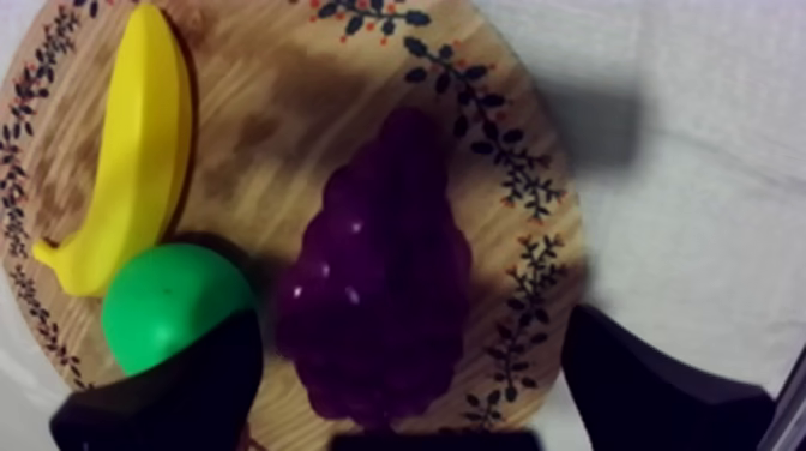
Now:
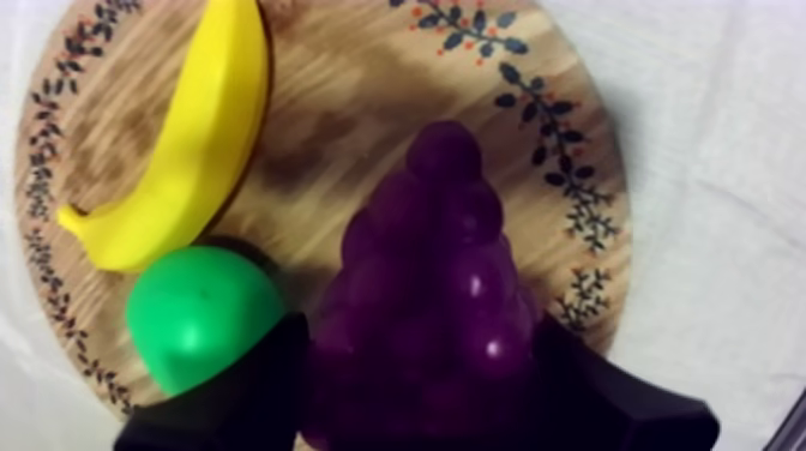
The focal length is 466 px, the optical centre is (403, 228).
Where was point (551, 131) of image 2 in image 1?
[468, 98]
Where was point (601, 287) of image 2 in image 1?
[553, 254]
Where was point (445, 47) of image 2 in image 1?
[347, 32]
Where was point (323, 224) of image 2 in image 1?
[266, 225]
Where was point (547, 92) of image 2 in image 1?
[457, 60]
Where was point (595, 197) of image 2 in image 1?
[529, 160]
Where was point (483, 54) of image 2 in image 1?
[386, 32]
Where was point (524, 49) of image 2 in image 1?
[426, 20]
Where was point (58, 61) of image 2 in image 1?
[12, 107]
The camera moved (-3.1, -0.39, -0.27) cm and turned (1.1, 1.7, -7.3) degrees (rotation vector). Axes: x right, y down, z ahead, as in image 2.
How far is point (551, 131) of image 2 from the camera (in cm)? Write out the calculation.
In image 1: (468, 98)
Lens distortion: too large to triangulate
Depth ≈ 16.5 cm
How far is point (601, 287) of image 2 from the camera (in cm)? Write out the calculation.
In image 1: (553, 254)
Lens distortion: too large to triangulate
Depth ≈ 18.1 cm
